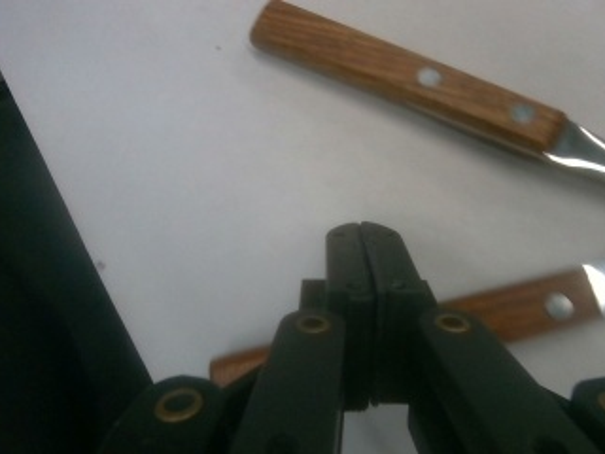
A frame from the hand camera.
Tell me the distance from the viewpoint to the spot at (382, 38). 5 in
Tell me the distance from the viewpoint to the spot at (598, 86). 5 in
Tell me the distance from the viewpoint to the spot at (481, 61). 5 in
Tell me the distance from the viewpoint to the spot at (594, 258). 4 in
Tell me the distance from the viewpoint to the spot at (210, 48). 6 in
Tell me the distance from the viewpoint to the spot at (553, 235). 4 in
